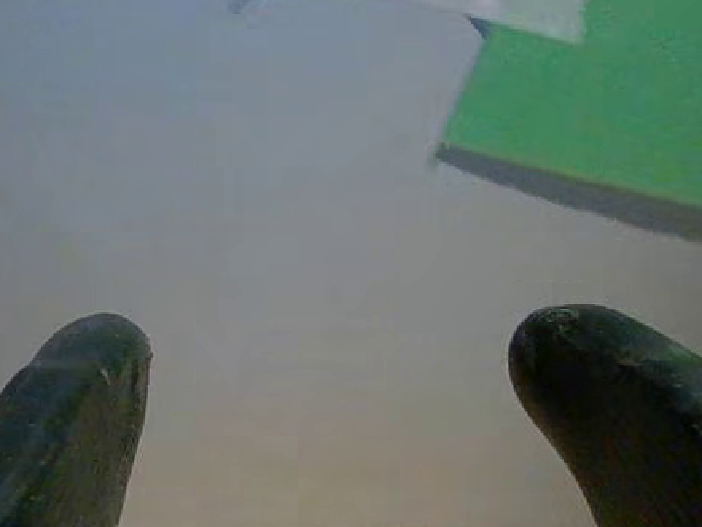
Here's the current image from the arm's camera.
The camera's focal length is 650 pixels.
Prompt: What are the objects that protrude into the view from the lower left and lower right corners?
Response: They appear to be the two dark fingers of a gripper.

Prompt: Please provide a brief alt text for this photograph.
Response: Wrist-camera view of a pale surface

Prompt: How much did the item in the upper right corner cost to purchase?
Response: The photo cannot show its price.

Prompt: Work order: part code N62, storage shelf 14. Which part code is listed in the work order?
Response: Part code N62.

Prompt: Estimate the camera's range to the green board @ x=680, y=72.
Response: 51.6cm

